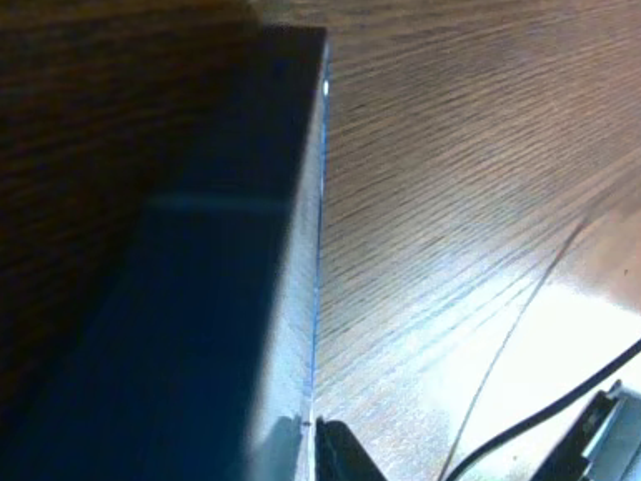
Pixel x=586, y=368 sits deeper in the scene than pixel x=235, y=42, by 329 millimeters.
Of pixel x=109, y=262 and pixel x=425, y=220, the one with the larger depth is pixel x=425, y=220.
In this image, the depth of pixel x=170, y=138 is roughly 62 millimeters.
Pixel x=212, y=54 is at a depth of 62 millimeters.
